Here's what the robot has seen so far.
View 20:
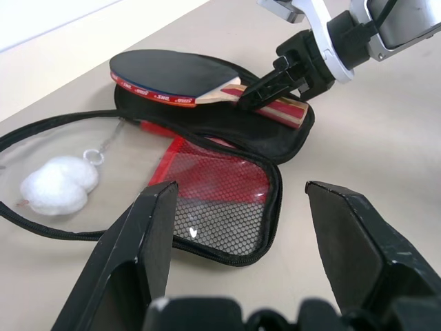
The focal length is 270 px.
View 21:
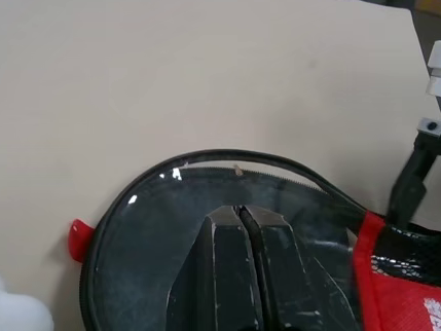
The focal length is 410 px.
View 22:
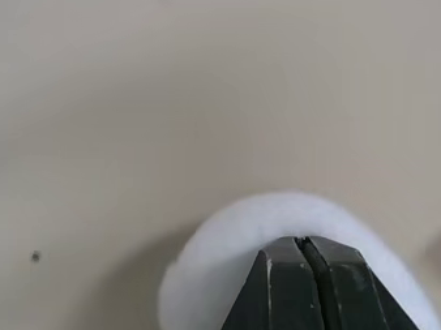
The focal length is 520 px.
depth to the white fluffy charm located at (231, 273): 3.7 inches
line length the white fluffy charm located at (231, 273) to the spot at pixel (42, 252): 2.1 inches
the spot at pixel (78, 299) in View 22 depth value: 4.6 inches
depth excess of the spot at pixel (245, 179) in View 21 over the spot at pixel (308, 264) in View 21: 7.8 inches
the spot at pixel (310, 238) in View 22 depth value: 3.9 inches
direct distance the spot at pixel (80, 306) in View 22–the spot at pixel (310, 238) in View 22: 2.1 inches
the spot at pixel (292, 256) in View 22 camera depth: 3.3 inches
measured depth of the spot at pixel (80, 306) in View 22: 4.5 inches
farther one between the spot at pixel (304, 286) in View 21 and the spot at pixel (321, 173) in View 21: the spot at pixel (321, 173) in View 21
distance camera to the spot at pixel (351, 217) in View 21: 10.4 inches
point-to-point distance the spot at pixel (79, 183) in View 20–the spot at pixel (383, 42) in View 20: 11.3 inches
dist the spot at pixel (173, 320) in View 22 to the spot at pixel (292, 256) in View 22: 1.4 inches
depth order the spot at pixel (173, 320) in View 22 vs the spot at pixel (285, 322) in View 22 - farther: the spot at pixel (173, 320) in View 22
